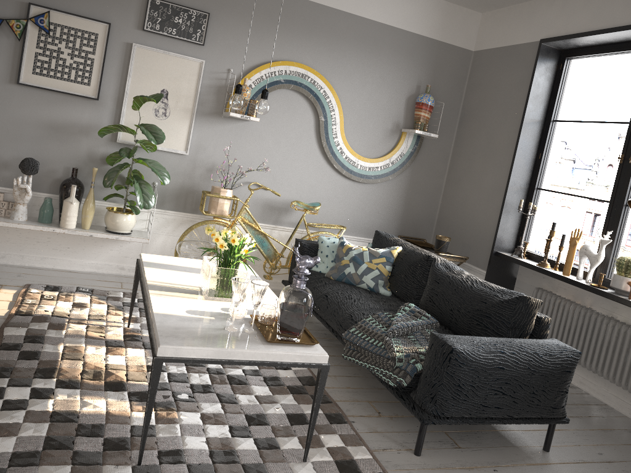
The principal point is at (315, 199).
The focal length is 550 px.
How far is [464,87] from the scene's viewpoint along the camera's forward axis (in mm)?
5496

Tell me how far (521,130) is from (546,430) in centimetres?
242

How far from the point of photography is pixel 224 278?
272 centimetres

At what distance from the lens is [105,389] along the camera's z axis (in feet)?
8.66

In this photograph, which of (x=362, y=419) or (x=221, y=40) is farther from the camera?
(x=221, y=40)

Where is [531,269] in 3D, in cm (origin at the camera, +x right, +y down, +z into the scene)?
(171, 56, 432)

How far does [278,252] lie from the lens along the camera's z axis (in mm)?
4810

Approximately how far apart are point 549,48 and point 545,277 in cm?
192

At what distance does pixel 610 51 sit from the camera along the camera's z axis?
417 centimetres

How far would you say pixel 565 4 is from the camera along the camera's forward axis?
14.5 feet

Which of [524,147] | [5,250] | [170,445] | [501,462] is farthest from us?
[524,147]

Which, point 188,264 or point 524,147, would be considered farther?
point 524,147

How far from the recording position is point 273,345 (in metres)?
2.29

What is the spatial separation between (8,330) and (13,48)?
2.19 metres

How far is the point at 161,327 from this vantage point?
224cm

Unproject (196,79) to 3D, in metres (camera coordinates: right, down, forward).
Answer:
(-0.99, -1.00, 4.55)

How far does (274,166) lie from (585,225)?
41780 mm

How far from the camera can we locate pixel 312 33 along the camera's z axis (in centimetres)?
486

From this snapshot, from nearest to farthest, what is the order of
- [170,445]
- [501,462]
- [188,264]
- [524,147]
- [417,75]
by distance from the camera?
[170,445] → [501,462] → [188,264] → [524,147] → [417,75]

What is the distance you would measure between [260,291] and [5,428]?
113cm

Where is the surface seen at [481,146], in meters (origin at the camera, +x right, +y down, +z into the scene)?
(1.56, -0.49, 5.12)

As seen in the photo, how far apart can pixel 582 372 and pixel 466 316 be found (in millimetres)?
1555

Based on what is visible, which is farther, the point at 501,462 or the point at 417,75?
the point at 417,75
